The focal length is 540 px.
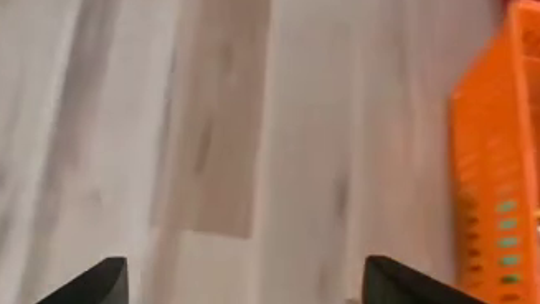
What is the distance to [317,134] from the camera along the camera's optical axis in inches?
9.87

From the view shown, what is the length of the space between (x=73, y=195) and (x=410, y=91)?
0.554 ft

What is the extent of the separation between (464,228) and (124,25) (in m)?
0.18

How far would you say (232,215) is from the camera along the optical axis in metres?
0.23

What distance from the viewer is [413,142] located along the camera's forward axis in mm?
266

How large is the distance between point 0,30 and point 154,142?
3.20 inches

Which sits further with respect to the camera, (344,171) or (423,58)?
(423,58)

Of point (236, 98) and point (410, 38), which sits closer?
point (236, 98)

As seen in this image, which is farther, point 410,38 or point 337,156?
point 410,38

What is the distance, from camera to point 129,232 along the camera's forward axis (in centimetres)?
20.8

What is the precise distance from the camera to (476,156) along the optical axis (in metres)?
0.25

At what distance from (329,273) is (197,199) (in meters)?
0.07

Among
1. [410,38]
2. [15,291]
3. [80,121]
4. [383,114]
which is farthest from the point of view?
[410,38]

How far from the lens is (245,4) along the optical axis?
26.2 centimetres

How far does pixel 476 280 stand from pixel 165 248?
0.432 feet

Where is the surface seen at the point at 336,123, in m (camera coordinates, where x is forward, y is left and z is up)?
(0.256, -0.030, 0.013)

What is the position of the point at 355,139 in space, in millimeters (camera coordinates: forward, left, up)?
(256, -39, 5)

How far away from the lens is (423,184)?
260 millimetres

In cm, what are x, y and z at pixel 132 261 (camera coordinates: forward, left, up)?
(20.5, 5.4, -4.3)

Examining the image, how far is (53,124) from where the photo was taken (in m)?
0.21

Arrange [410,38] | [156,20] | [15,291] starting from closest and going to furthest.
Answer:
[15,291], [156,20], [410,38]

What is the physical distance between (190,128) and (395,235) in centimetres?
10.3

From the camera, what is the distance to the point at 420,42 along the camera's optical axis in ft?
0.94
